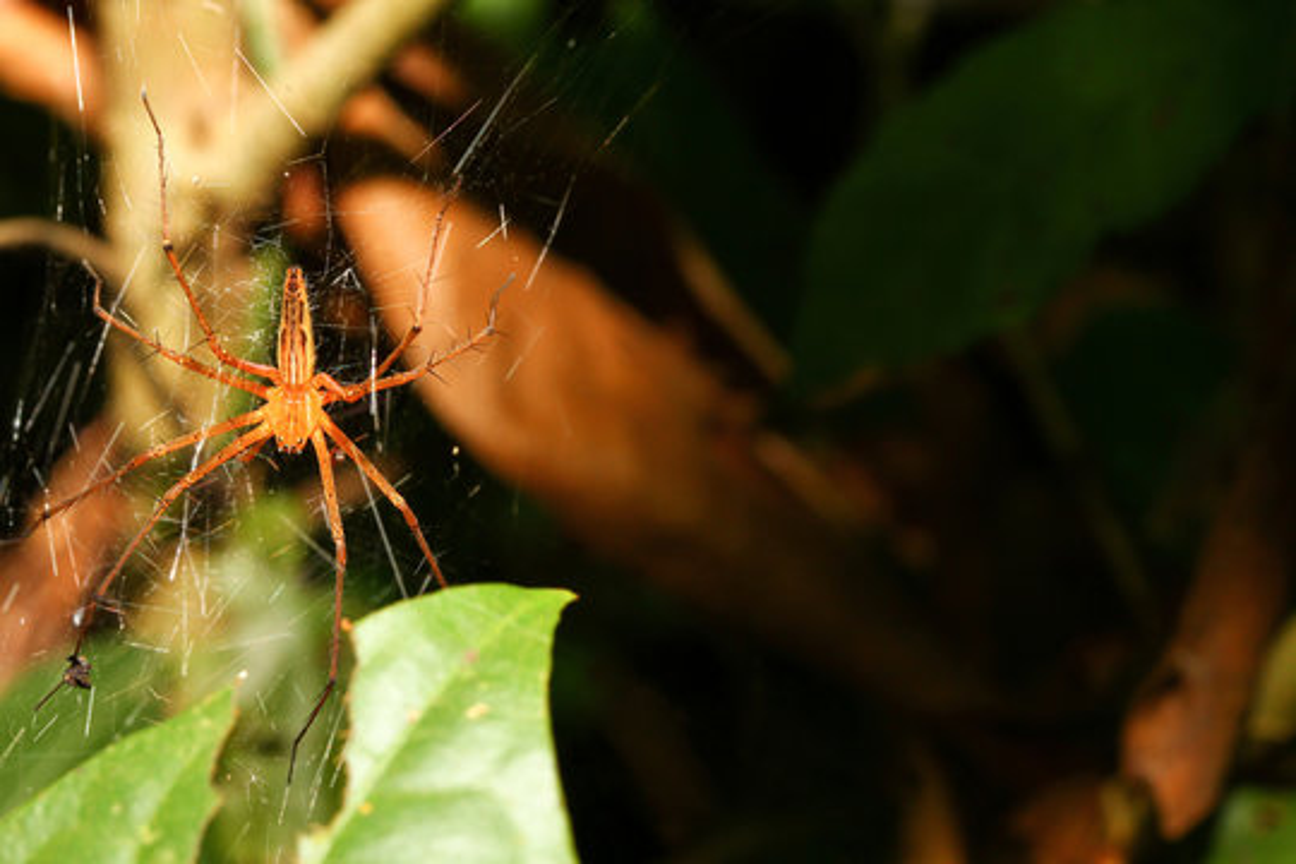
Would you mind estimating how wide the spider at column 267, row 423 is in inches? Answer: about 1.4 inches
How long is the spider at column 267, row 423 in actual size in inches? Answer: about 2.1 inches
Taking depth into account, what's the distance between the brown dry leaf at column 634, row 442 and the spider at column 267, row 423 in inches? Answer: about 1.7 inches
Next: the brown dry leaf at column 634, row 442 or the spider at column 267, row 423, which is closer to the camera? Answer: the spider
